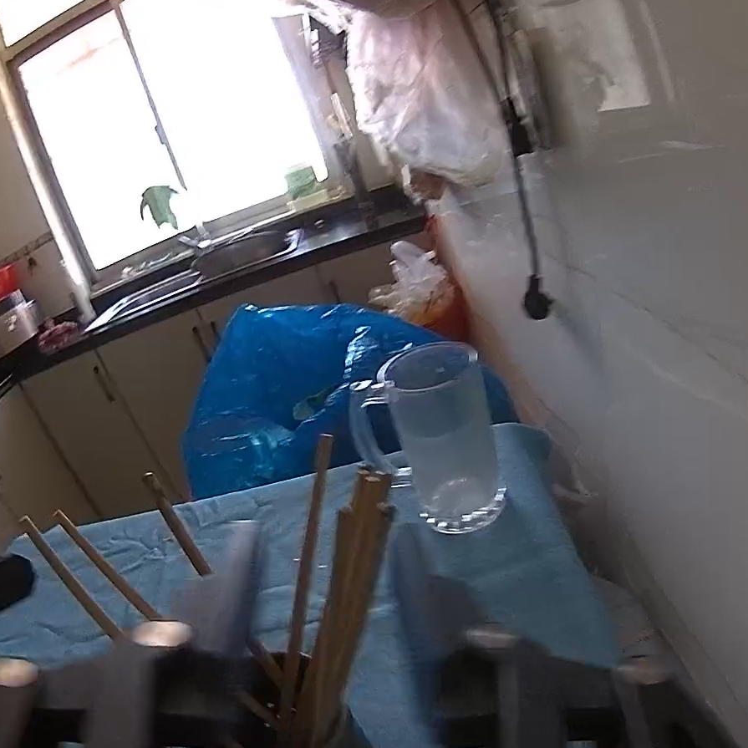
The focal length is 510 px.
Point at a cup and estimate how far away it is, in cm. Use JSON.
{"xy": [463, 487], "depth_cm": 41.9}
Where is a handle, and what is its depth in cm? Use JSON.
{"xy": [370, 393], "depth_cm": 43.4}
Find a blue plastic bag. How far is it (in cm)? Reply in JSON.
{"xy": [282, 370], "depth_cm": 82.3}
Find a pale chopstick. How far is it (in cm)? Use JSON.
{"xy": [105, 623], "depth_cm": 20.6}
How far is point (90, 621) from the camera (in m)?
0.467
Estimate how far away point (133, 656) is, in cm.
7.2
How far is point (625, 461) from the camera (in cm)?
46.9
